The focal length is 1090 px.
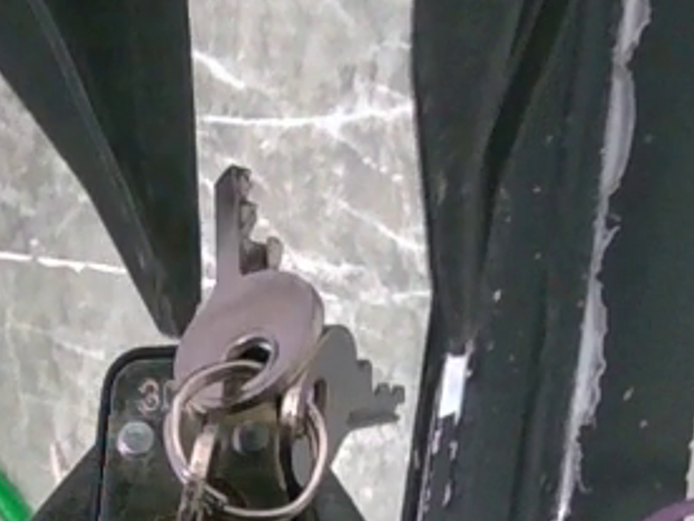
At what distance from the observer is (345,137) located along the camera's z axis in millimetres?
533

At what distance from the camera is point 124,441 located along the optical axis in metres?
0.117

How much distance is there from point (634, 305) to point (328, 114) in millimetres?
171

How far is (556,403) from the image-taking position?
20.14 inches

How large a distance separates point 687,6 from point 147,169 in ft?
1.341

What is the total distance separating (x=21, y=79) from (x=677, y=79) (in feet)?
1.366

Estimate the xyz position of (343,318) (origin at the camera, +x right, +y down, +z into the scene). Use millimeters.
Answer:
(-3, 28, 519)

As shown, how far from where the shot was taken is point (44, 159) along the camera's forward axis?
20.81 inches

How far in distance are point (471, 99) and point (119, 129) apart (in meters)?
0.061

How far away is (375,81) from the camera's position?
1.763 ft

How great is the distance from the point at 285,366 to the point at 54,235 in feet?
1.407

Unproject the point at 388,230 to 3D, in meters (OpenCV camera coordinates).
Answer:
(0.019, -0.014, 0.526)

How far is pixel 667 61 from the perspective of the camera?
1.760 feet

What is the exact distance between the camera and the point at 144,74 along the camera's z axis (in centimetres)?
20.1

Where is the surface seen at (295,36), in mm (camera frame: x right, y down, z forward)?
(-26, -108, 540)

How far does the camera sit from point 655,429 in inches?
20.02

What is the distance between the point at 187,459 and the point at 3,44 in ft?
0.307

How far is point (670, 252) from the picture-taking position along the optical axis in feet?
1.713
